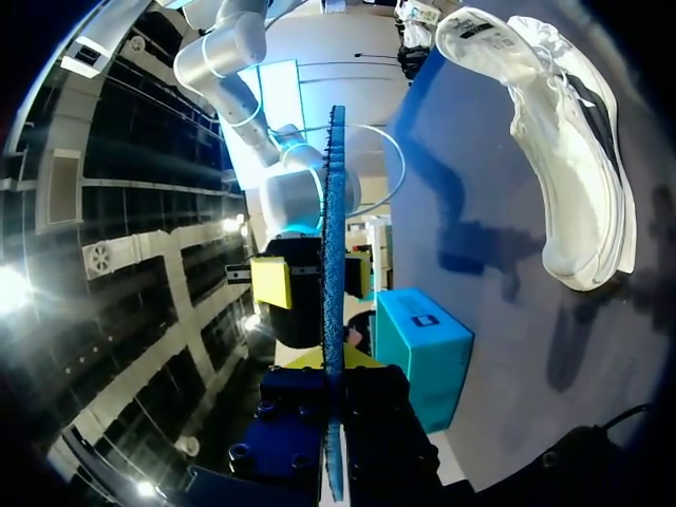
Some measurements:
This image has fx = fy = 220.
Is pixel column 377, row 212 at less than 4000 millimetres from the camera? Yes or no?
yes

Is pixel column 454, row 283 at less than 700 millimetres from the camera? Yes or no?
yes

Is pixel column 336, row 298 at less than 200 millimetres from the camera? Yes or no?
yes

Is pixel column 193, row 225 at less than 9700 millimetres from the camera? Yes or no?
yes

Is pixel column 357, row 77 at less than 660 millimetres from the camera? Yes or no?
no

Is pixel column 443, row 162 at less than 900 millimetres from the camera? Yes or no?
yes

